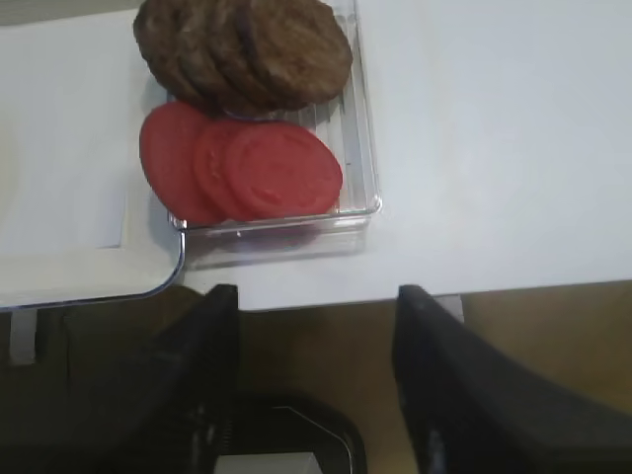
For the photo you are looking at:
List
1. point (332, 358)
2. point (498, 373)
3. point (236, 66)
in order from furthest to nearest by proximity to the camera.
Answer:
point (332, 358) > point (236, 66) > point (498, 373)

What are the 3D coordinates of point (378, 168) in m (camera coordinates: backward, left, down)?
(-0.349, -0.043, -0.039)

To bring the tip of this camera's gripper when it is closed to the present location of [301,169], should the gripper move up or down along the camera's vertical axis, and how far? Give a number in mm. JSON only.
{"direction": "up", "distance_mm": 61}

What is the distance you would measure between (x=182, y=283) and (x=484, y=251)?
20.9 cm

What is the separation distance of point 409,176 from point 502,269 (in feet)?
0.29

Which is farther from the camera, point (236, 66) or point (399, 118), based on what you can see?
point (399, 118)

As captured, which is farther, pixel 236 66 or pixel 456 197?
pixel 456 197

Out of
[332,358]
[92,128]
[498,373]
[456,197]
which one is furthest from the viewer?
[332,358]

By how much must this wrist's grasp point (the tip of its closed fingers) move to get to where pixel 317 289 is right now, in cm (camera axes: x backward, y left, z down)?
(-20.7, 0.0, 2.1)

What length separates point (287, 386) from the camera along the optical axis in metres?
1.04

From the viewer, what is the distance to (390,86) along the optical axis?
14.36 inches

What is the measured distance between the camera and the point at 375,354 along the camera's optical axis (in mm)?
1041

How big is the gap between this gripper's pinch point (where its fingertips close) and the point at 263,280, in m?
0.22

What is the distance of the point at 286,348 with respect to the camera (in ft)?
3.50

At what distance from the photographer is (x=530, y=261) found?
12.75 inches

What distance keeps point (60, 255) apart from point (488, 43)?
1.150 feet

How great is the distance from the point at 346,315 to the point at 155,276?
765mm

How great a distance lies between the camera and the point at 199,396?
0.09 m

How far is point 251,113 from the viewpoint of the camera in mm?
330

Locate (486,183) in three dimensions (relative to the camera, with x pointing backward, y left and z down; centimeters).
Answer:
(-34.0, -11.8, -2.7)

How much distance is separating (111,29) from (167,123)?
155mm

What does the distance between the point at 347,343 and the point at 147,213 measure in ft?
2.55

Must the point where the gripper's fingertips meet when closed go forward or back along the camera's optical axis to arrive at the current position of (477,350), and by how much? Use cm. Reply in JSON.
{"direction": "back", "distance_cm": 3.7}

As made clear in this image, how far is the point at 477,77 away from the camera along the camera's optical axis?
1.184ft

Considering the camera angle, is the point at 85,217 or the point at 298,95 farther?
the point at 85,217

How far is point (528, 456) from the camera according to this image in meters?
0.05

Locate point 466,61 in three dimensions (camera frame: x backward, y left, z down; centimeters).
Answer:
(-36.5, -11.1, -12.1)
